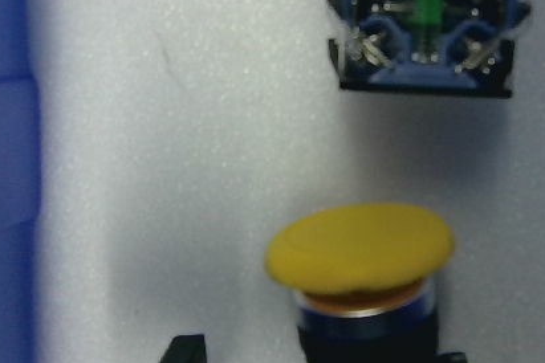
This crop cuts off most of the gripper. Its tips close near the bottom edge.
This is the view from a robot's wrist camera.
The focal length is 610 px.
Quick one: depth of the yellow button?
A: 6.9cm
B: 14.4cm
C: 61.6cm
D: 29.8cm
B
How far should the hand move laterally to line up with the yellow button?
left 0.5cm
